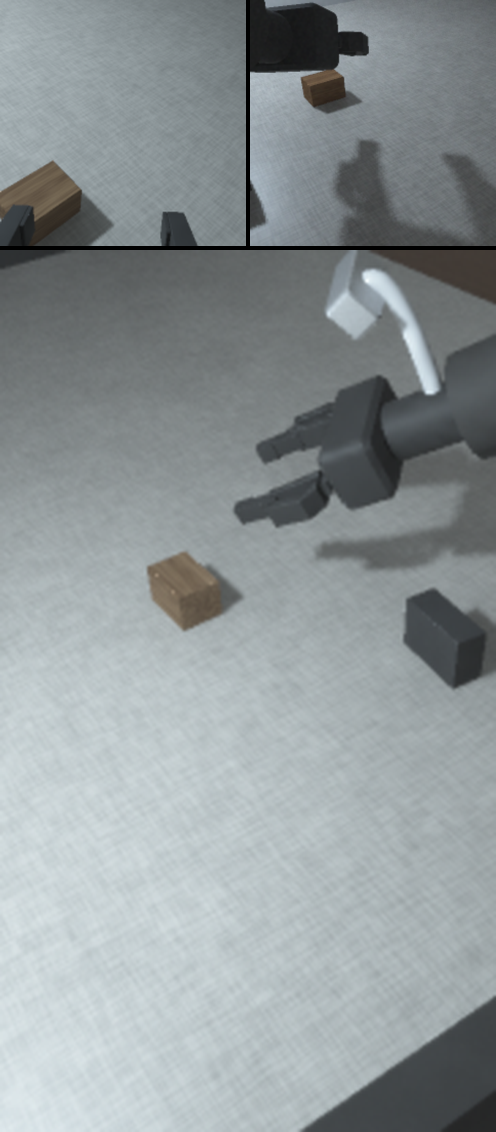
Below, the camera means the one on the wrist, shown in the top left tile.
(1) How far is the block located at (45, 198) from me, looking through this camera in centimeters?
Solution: 23 centimeters
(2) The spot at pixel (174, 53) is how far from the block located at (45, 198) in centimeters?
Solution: 33 centimeters
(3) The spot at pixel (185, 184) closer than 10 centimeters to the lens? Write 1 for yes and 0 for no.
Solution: 0
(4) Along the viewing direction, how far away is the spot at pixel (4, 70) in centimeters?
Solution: 39 centimeters
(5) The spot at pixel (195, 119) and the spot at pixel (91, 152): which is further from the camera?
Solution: the spot at pixel (195, 119)
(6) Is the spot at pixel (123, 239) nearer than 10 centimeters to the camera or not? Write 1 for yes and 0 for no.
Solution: 0
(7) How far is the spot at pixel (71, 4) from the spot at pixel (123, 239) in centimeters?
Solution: 43 centimeters
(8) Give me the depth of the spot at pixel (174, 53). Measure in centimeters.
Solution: 48 centimeters
